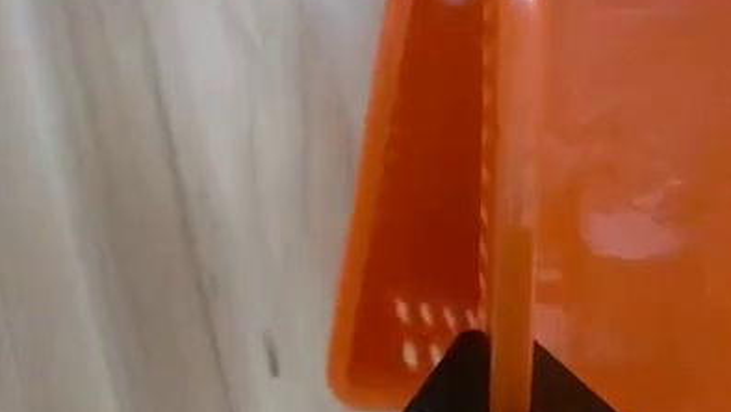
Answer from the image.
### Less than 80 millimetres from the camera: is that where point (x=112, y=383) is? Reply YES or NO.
NO.

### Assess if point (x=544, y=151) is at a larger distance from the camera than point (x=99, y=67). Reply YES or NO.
NO.

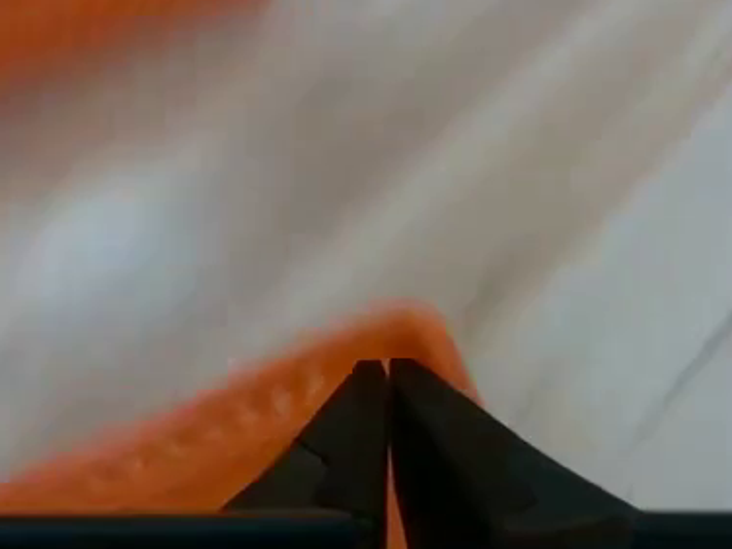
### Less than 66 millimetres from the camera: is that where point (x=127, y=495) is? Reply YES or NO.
NO.

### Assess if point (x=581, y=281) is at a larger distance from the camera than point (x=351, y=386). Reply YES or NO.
YES.

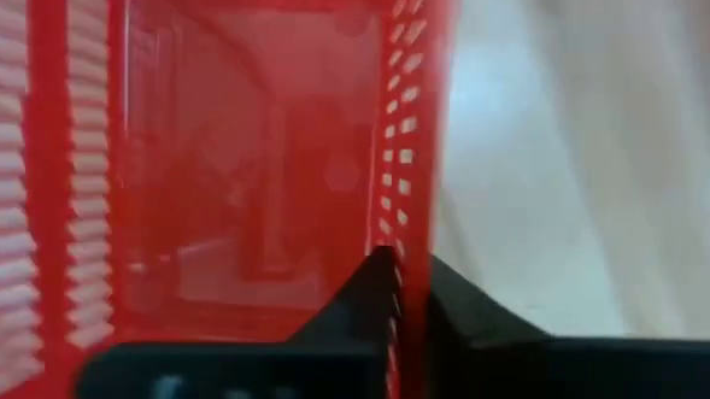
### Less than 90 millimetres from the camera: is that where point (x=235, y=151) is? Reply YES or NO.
NO.

